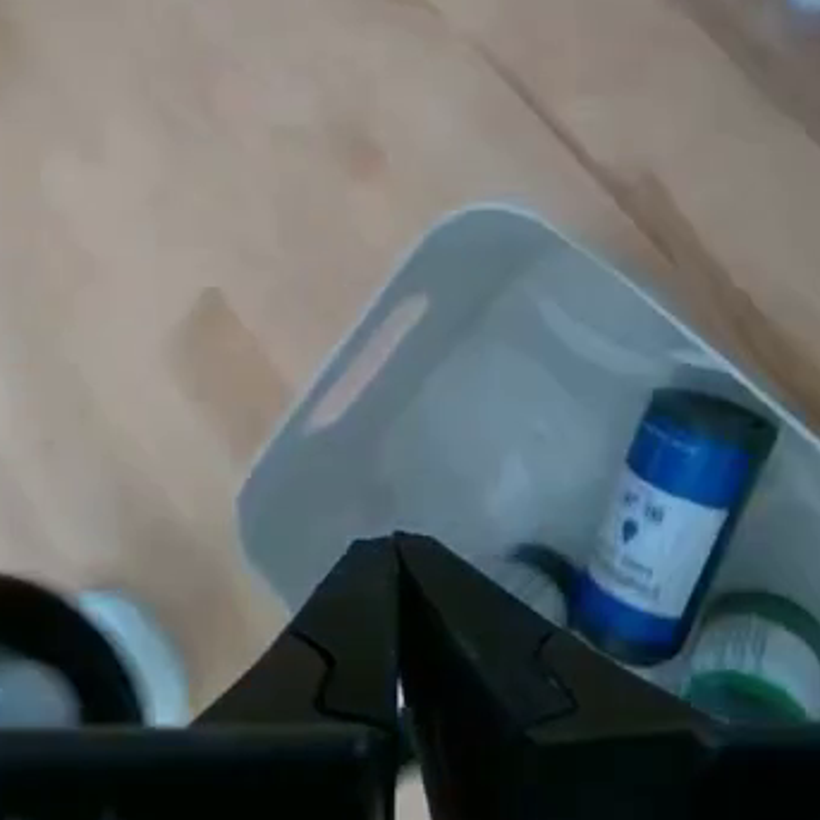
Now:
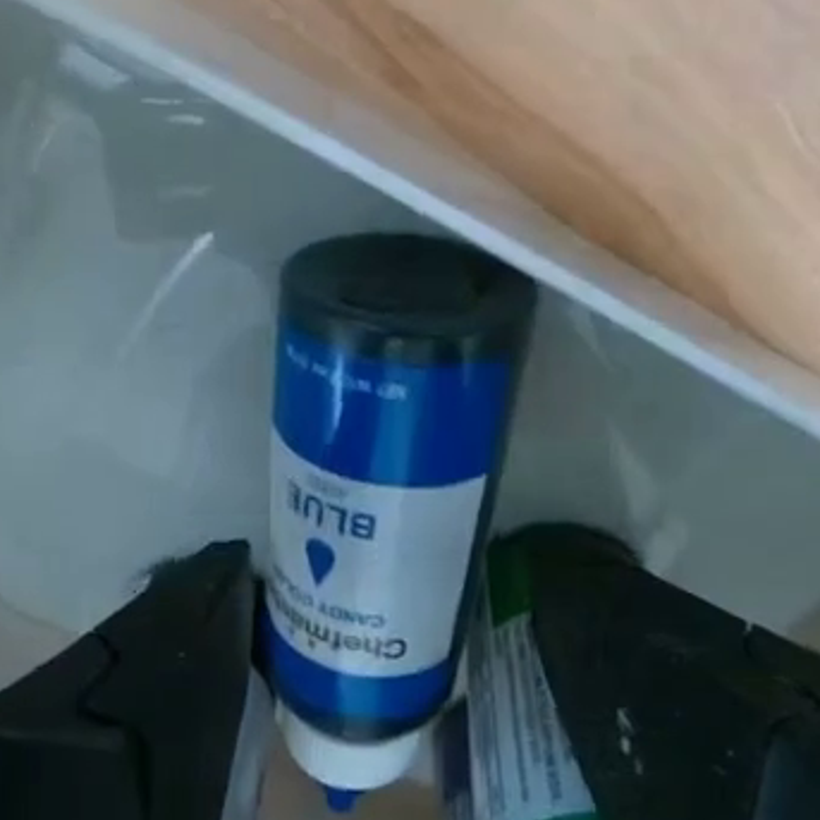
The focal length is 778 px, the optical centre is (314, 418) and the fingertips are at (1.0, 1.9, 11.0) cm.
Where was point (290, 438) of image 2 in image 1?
[634, 465]
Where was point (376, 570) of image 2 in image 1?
[657, 541]
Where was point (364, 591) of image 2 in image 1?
[647, 553]
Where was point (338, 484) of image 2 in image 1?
[651, 490]
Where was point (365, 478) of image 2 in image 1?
[667, 490]
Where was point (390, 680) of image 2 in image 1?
[649, 617]
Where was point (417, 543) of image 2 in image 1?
[682, 534]
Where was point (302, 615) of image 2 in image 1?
[609, 563]
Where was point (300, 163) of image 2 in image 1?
[673, 340]
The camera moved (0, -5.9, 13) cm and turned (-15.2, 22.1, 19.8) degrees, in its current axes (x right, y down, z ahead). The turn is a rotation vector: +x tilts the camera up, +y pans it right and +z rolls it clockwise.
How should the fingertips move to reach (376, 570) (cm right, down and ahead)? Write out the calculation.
Match in image 1: (657, 541)
Lens distortion: small
Corrected for the turn = (657, 541) rotated by (15.2, -22.1, -19.8) degrees = (327, 269)
Shift in y = 269 - 570 = -301 px
Pixels from centre = 269 - 418 = -149 px
Depth = (focal length * move down - pixels from centre * move ahead) / shift = (778 * (-5.9) - (-149) * 13) / (-301) = (-4590.2 - (-1937)) / (-301) = -2653.2 / (-301) = 8.8 cm
Right of the camera = (x - centre x) * depth / focal length = (376 - 314) * 8.8 / 778 = 0.7 cm
Down from the camera = (y - centre y) * depth / focal length = (570 - 418) * 8.8 / 778 = 1.7 cm
From the fingertips = (right, down, depth) - fingertips = (0.7, 1.7, 8.8) - (1.0, 1.9, 11.0) = (-0.3, -0.2, -2.2) cm
Would the fingertips close on that exact spot? yes
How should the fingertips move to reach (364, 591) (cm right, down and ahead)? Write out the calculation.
Match in image 1: (647, 553)
Lens distortion: small
Corrected for the turn = (647, 553) rotated by (15.2, -22.1, -19.8) degrees = (322, 282)
Shift in y = 282 - 591 = -309 px
Pixels from centre = 282 - 418 = -136 px
Depth = (focal length * move down - pixels from centre * move ahead) / shift = (778 * (-5.9) - (-136) * 13) / (-309) = (-4590.2 - (-1768)) / (-309) = -2822.2 / (-309) = 9.1 cm
Right of the camera = (x - centre x) * depth / focal length = (364 - 314) * 9.1 / 778 = 0.6 cm
Down from the camera = (y - centre y) * depth / focal length = (591 - 418) * 9.1 / 778 = 2.0 cm
From the fingertips = (right, down, depth) - fingertips = (0.6, 2.0, 9.1) - (1.0, 1.9, 11.0) = (-0.4, 0.1, -1.9) cm
Would the fingertips close on that exact spot? yes
